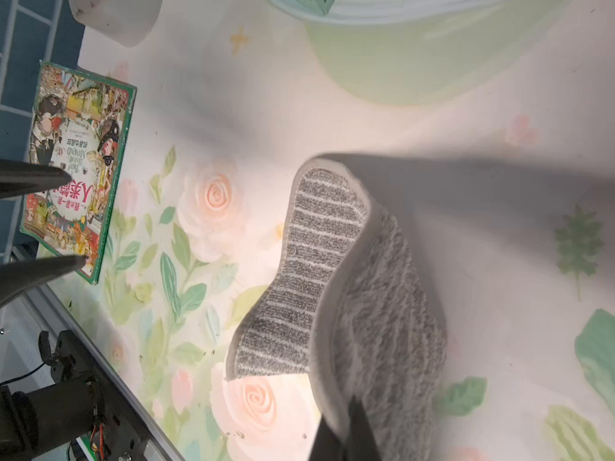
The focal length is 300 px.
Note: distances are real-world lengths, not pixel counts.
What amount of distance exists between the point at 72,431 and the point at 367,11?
18.96 inches

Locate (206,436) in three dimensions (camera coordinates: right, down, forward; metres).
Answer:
(-0.095, 0.185, 0.300)

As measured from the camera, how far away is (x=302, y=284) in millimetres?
237

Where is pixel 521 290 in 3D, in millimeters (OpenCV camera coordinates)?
(125, 33, 166)

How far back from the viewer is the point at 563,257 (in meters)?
0.15

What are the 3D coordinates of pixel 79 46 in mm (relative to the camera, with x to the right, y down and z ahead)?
(-330, -250, 480)

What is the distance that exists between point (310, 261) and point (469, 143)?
5.25 inches

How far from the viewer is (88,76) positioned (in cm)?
40.9

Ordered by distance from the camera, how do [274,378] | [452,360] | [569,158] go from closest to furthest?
1. [569,158]
2. [452,360]
3. [274,378]

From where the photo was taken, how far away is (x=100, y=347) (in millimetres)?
400

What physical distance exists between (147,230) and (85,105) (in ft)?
0.62

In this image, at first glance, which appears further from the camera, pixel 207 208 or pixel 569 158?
pixel 207 208

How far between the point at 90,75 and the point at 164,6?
0.14 meters

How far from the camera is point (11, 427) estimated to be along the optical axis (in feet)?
1.03

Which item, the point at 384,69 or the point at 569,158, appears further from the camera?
the point at 384,69

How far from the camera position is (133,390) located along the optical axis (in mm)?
363

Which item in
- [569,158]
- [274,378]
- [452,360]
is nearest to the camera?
[569,158]

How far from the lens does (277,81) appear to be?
262 millimetres

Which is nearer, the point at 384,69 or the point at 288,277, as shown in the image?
the point at 384,69

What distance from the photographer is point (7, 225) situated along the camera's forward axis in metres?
0.51

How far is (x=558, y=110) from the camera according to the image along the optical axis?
0.16m

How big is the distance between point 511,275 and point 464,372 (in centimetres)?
6.3

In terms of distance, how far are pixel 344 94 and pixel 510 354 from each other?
19.6cm
